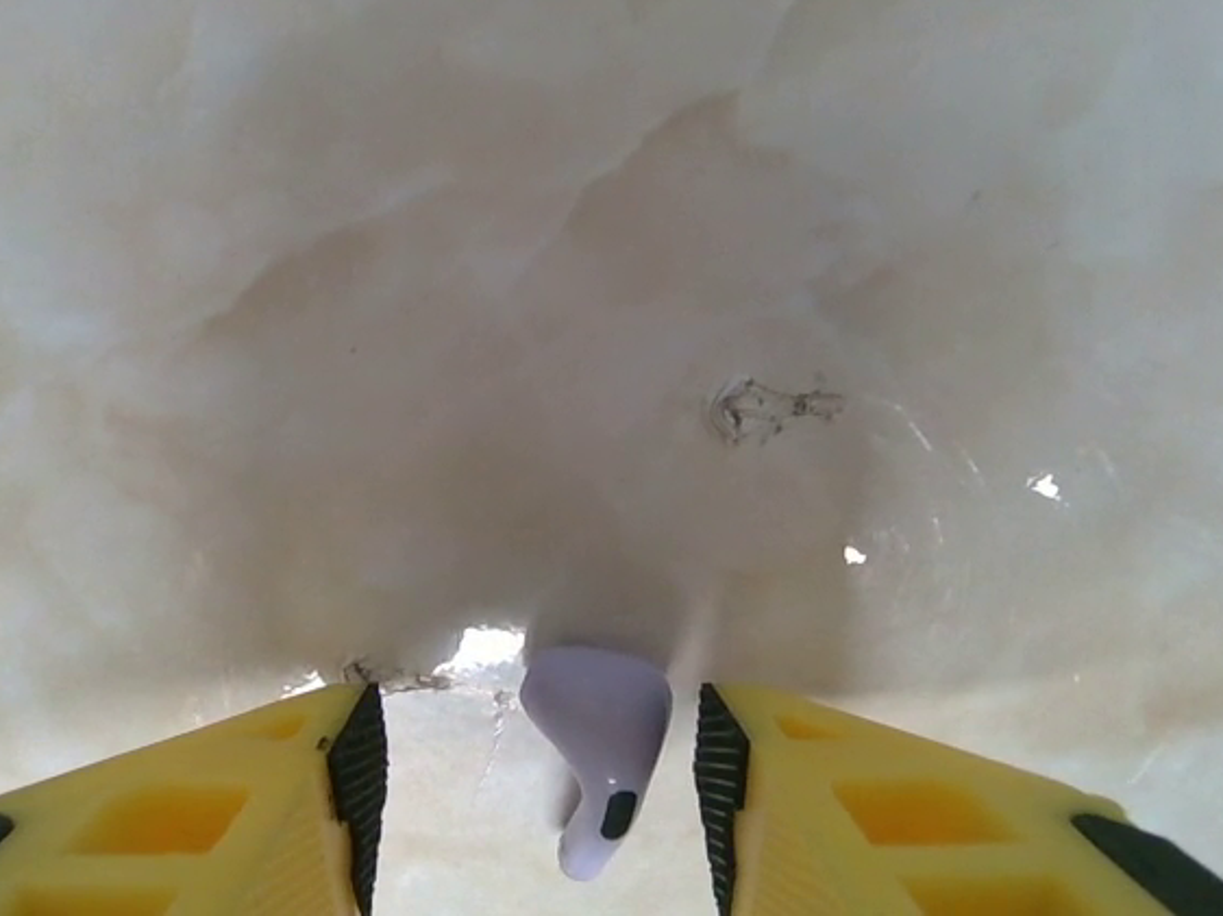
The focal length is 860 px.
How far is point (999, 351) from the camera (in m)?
0.086
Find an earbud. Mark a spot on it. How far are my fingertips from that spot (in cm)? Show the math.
Where the fingertips would meet: at (543, 726), depth ≈ 9.3 cm
Earbud: at (603, 703), depth ≈ 9.5 cm
Ahead = object depth - fingertip depth = 9.5 - 9.3 = 0.2 cm
Right of the fingertips ≈ 0.7 cm
Down from the fingertips ≈ -0.2 cm
Distance = √(ahead² + right² + down²) = √(0.2² + 0.7² + (-0.2)²) = 0.8 cm
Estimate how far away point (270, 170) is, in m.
0.083
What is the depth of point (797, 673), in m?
0.099
